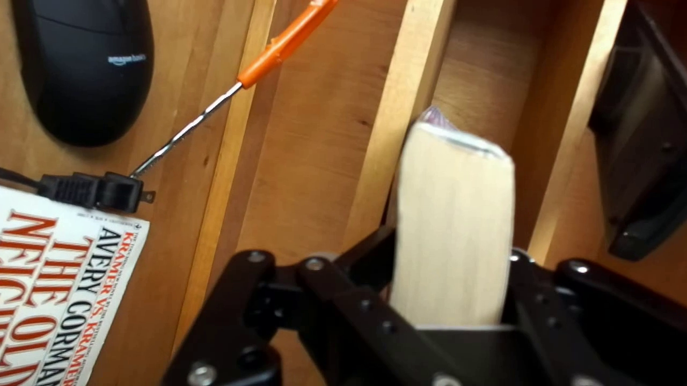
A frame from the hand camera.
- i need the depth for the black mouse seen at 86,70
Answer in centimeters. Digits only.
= 17.1
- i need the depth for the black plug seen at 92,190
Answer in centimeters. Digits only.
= 19.1
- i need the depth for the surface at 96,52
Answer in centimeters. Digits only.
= 17.2
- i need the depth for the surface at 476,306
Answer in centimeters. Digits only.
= 10.5
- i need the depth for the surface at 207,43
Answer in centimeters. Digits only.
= 28.2
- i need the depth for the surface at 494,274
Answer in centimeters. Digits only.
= 11.2
